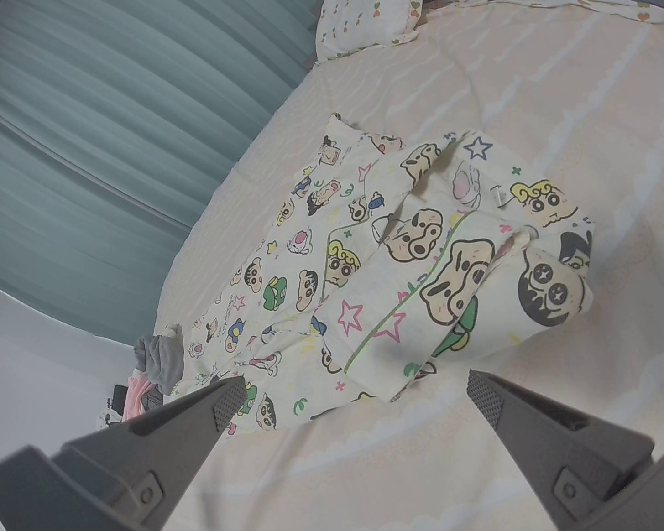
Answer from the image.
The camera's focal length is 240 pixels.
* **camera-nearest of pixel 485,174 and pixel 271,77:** pixel 485,174
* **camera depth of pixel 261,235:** 0.445m
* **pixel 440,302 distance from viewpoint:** 0.129m
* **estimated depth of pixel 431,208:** 0.173m
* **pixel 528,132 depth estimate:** 0.145m
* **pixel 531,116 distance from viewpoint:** 0.145m
